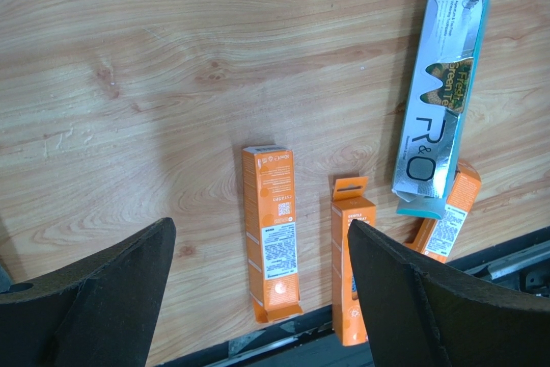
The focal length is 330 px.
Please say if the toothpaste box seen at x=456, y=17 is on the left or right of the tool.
right
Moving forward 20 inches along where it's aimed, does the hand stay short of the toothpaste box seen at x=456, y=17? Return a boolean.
false
